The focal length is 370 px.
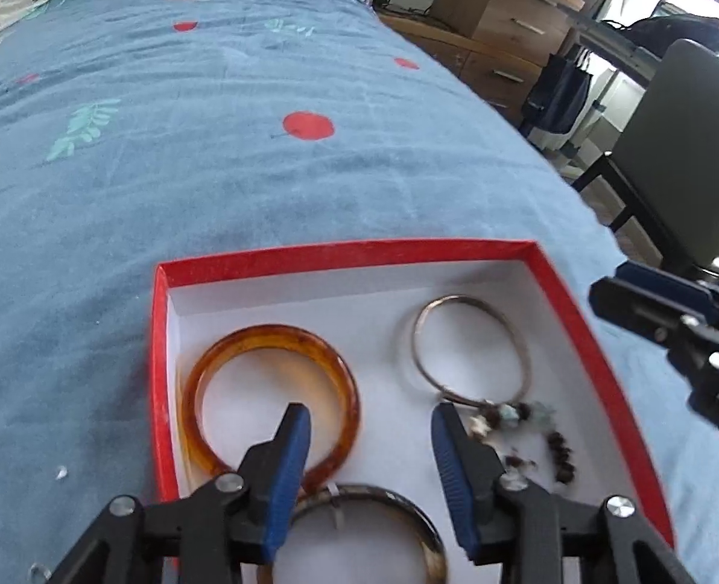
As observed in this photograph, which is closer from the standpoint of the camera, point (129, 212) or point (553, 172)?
point (129, 212)

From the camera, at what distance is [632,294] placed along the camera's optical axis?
11.8cm

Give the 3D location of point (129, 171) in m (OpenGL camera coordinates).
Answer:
(-0.157, 0.085, -0.208)

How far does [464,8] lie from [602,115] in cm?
77.3

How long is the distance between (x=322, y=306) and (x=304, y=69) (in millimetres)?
332

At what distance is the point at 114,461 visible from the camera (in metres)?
0.111

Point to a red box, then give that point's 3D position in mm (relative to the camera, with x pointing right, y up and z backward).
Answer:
[351, 254], at (-4, 17, -173)

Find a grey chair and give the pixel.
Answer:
(696,150)

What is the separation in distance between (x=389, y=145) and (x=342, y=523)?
27.2cm

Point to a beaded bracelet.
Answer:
[557, 452]

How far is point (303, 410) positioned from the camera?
0.112 meters

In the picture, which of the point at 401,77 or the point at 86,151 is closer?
the point at 86,151

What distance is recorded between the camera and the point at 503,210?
0.272 metres

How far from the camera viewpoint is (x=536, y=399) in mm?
178

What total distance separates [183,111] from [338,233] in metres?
0.191

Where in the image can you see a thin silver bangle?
(418, 325)

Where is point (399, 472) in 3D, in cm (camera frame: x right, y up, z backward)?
(1.7, -7.7, -14.5)

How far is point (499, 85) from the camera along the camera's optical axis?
137.9 centimetres

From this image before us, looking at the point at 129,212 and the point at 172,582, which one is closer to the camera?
the point at 172,582

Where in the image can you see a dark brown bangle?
[430,549]

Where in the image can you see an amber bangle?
[208, 367]

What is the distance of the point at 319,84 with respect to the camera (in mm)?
349

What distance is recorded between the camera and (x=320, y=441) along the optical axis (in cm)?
14.4
